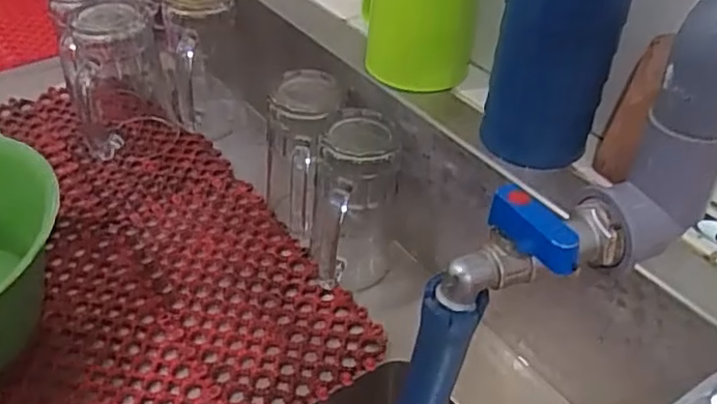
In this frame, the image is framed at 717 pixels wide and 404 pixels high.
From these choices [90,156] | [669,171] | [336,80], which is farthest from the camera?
[90,156]

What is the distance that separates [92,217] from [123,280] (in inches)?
4.00

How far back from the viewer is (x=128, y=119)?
782 mm

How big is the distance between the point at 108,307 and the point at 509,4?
42.0 centimetres

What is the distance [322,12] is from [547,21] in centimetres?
29.1

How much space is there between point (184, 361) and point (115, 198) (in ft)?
0.766

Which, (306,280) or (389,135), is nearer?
(389,135)

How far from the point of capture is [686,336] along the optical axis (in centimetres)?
39.5

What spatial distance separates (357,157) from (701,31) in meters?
0.343

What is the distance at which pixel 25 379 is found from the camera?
0.532m

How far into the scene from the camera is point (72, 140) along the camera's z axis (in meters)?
0.771

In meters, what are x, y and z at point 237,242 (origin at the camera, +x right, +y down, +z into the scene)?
(-0.118, 0.040, 0.643)

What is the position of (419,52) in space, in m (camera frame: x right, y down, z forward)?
(0.053, -0.131, 0.574)

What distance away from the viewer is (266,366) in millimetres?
536

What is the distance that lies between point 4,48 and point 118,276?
593mm

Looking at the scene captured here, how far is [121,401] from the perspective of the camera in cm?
51.3

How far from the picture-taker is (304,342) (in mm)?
554

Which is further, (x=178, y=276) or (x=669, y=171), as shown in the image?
(x=178, y=276)

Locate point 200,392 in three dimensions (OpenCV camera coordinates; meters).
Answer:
(-0.124, 0.150, 0.518)

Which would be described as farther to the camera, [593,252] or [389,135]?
[389,135]

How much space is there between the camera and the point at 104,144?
695 millimetres

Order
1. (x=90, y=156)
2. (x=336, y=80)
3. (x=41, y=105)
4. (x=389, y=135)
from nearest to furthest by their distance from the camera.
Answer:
(x=389, y=135), (x=336, y=80), (x=90, y=156), (x=41, y=105)

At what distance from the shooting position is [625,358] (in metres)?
0.449
